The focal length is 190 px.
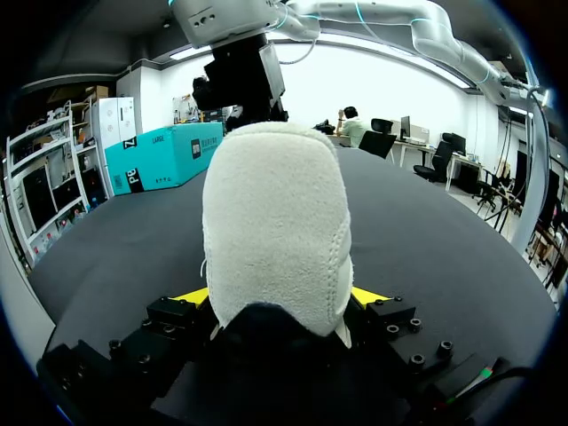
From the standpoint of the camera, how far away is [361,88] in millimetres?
2496

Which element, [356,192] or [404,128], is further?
[404,128]

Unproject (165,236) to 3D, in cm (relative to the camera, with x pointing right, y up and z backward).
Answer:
(-15.8, -2.5, -21.8)

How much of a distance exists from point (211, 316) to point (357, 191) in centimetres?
33.6

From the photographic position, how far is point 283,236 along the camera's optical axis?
6.1 centimetres

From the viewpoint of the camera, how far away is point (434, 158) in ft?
6.667

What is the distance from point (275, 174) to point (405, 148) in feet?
12.165

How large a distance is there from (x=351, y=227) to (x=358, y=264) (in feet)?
0.224

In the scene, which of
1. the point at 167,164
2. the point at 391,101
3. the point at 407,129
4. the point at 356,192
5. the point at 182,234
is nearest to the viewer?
the point at 182,234

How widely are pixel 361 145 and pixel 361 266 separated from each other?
6.923ft

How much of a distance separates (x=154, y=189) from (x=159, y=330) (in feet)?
1.572

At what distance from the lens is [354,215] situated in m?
0.256

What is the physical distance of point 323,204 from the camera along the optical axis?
0.062m

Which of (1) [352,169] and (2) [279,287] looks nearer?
(2) [279,287]

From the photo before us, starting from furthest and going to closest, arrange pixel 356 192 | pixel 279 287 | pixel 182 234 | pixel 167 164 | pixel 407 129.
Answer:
1. pixel 407 129
2. pixel 167 164
3. pixel 356 192
4. pixel 182 234
5. pixel 279 287

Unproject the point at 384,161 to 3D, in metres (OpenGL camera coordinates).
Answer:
(0.416, 0.230, -0.655)

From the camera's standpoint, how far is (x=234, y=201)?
6.3 cm

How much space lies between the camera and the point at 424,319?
0.099 meters

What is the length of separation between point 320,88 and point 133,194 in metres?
3.188

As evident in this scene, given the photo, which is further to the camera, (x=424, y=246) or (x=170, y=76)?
(x=170, y=76)

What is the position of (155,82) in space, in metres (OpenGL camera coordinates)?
(-2.443, 2.623, -2.265)

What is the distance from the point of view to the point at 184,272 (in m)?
0.162

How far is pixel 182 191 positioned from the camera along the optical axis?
1.260 feet
